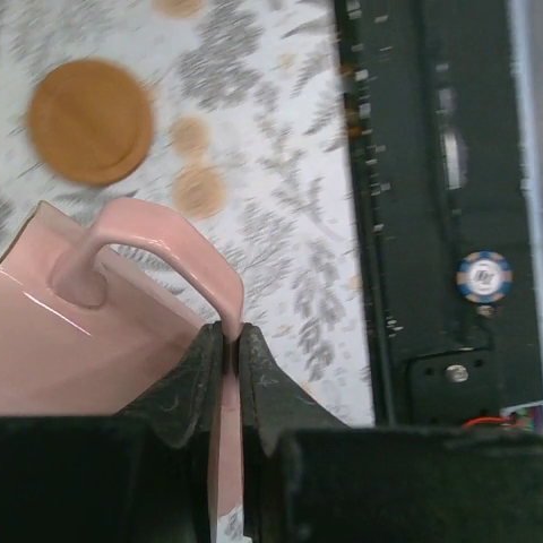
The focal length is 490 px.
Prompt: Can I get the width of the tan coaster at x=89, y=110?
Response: roughly 9.0cm

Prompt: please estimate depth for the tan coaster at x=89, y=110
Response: Somewhere near 34.8cm.

